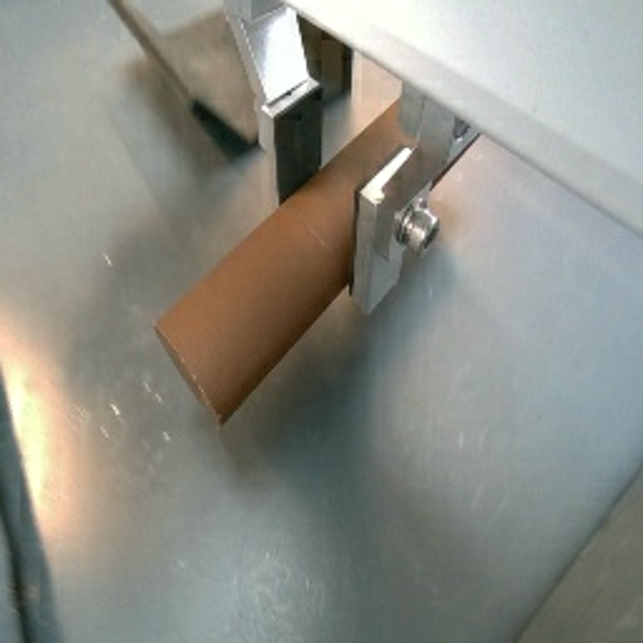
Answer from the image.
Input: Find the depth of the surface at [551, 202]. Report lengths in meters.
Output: Depth: 0.203 meters.
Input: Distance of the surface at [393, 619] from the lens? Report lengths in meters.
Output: 0.122 meters or so.
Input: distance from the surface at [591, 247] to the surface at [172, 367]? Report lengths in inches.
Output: Somewhere around 7.9 inches.
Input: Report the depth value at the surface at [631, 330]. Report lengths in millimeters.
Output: Around 167 millimeters.
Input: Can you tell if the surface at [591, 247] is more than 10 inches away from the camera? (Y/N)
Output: N
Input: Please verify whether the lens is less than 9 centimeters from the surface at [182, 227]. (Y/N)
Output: N
